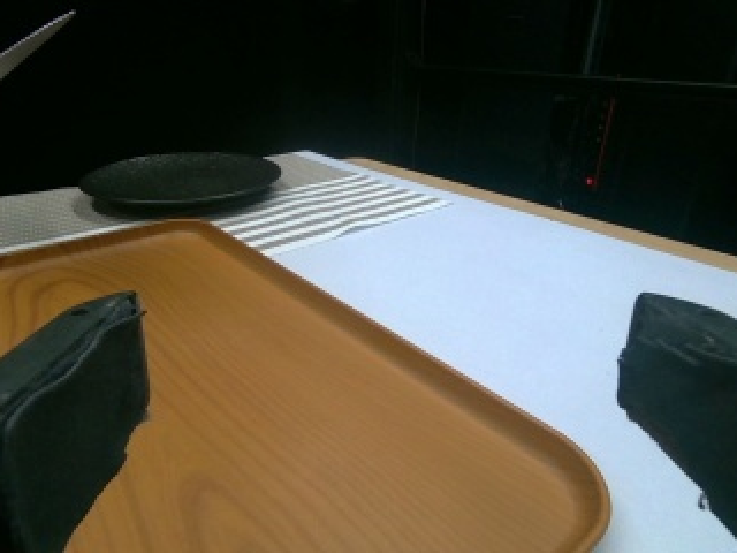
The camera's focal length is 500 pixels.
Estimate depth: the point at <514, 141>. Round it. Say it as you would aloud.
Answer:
One hundred forty-eight centimetres
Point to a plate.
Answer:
<178, 178>
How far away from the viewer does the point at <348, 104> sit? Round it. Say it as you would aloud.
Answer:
One hundred four centimetres
